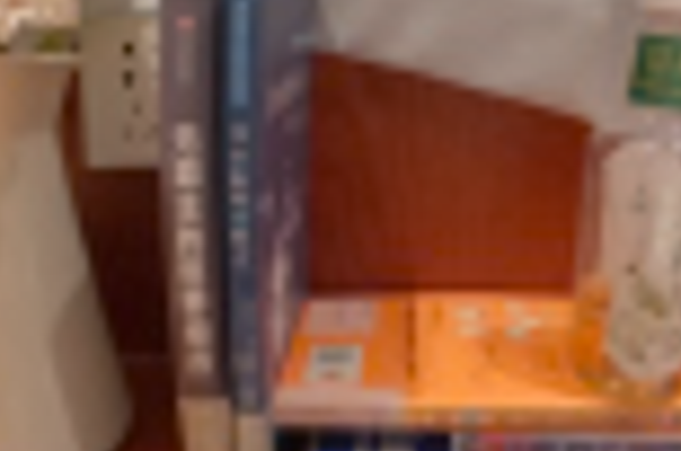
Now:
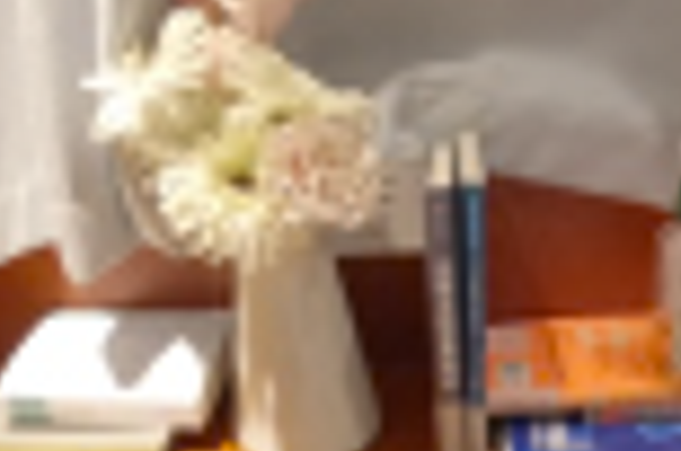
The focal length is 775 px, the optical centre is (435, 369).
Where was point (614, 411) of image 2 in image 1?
[500, 437]
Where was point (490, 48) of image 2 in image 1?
out of view
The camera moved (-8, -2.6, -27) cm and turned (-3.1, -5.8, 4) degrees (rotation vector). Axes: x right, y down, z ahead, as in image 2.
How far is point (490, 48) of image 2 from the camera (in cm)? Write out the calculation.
In image 1: out of view, so can't triangulate
Estimated depth ≈ 66.1 cm
